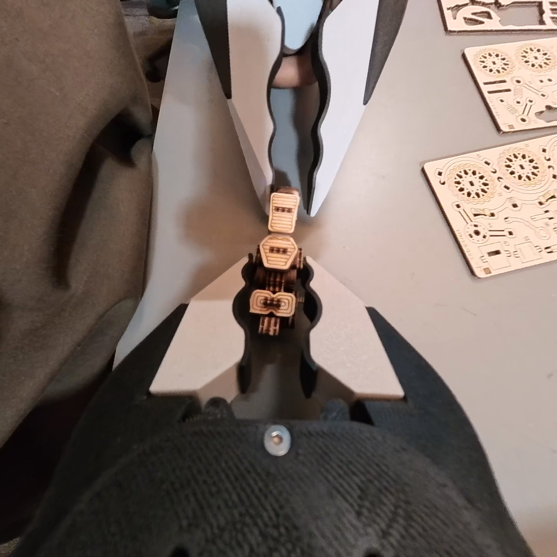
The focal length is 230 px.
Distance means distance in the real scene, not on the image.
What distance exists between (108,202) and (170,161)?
6.6 centimetres

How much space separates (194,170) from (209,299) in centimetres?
12.7

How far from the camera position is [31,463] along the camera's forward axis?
0.133 m

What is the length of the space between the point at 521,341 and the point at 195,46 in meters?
0.340

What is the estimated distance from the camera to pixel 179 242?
162 millimetres

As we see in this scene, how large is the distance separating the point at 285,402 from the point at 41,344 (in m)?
0.123

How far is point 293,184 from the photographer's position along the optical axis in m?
0.173

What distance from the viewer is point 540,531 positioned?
0.117 m

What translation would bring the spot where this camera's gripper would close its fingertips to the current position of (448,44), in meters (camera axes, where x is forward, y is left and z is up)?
(0.055, -0.151, 0.193)

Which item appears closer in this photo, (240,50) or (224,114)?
(240,50)

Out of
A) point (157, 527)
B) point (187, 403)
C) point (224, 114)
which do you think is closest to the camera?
point (157, 527)

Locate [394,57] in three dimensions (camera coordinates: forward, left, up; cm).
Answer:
(20.4, -10.1, 19.3)

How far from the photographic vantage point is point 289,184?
17.3cm

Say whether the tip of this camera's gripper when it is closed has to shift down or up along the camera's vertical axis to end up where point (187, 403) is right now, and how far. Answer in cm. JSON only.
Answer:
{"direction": "down", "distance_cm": 4.7}

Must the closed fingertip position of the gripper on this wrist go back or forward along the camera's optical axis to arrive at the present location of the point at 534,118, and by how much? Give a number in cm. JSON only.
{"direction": "forward", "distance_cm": 3.0}

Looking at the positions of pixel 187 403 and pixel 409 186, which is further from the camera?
pixel 409 186

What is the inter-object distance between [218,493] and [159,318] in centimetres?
12.4

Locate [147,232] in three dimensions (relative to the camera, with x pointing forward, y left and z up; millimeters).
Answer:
(164, 92, 32)

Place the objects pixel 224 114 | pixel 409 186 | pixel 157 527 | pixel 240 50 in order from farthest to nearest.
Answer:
pixel 224 114, pixel 409 186, pixel 240 50, pixel 157 527

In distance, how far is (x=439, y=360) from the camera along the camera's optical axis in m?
0.139

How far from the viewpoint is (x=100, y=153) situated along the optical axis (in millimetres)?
137

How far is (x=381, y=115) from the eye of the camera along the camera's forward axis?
0.189 m

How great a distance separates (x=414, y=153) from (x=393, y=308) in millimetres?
122

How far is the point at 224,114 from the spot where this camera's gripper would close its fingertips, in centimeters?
13.3

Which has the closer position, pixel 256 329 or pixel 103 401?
pixel 103 401

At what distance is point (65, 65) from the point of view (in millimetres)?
104

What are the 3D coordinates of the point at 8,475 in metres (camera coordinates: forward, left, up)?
(0.128, 0.148, -0.108)
